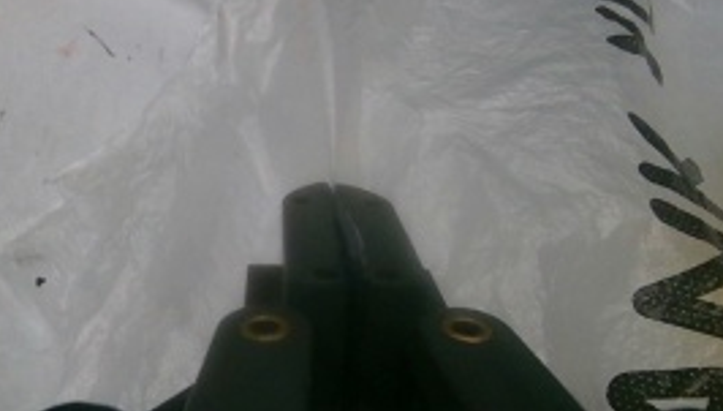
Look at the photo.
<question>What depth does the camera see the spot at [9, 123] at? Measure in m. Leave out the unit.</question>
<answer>0.186</answer>
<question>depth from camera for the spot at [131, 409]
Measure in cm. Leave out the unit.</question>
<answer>12.3</answer>
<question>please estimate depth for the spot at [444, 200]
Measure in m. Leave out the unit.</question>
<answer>0.177</answer>
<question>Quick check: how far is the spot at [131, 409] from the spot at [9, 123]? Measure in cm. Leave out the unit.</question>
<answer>11.8</answer>
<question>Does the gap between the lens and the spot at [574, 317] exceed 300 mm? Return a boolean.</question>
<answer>false</answer>
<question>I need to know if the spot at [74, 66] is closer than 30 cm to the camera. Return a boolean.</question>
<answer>true</answer>
